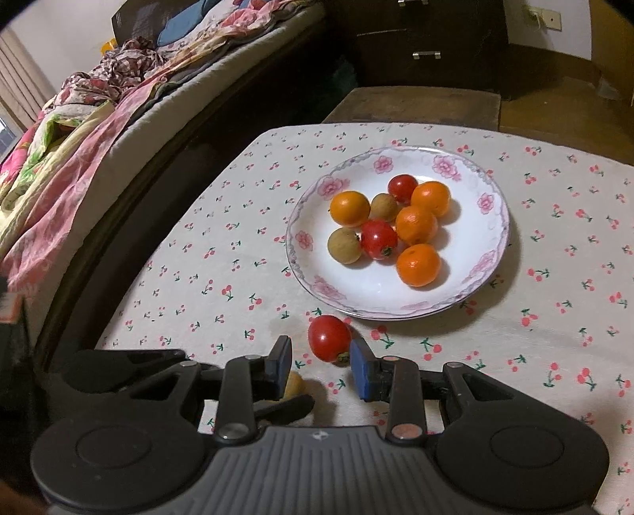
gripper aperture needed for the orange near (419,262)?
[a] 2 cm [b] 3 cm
b
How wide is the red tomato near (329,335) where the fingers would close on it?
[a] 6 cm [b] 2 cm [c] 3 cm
c
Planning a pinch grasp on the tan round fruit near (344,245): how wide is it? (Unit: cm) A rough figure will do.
3 cm
